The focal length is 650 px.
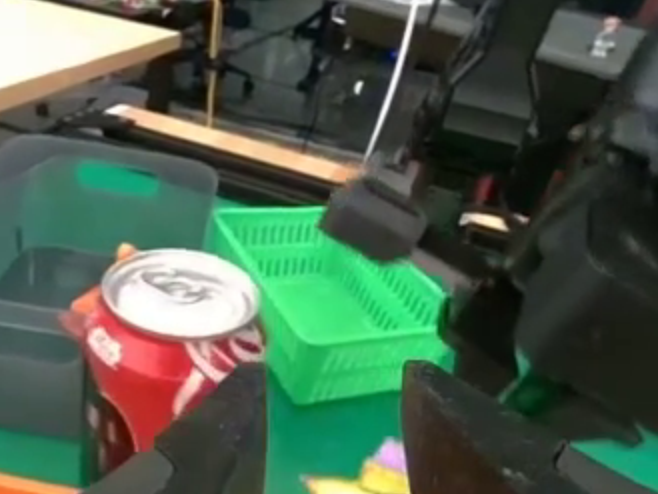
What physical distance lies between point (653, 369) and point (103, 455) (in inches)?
6.77

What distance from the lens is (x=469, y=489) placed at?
77 mm

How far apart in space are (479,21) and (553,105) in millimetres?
375

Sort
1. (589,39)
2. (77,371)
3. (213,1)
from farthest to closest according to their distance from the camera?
(213,1) > (589,39) > (77,371)

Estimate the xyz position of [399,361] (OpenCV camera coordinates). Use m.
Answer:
(0.038, 0.065, 0.372)

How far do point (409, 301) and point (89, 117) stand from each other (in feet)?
1.361

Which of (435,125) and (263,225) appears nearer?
(263,225)

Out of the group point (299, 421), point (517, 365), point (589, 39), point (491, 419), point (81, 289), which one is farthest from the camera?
point (589, 39)

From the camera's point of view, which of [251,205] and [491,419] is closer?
[491,419]

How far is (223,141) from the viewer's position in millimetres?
725

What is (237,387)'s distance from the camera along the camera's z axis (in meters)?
0.089

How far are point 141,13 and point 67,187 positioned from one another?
1.485 meters

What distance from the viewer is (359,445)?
1.135ft

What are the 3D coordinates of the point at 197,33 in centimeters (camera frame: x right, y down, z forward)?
(-46.1, -73.7, 222.1)

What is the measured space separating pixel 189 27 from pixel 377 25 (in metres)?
1.334

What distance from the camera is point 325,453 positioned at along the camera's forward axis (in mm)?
335

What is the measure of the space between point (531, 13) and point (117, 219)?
324mm

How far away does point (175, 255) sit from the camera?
236 millimetres

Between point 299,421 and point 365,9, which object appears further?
point 365,9

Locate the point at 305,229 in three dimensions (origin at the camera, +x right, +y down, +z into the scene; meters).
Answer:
(-0.019, -0.013, 0.470)

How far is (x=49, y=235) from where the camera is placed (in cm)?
44.0

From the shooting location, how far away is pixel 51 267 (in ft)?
1.390

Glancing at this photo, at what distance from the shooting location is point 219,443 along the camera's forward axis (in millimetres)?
71
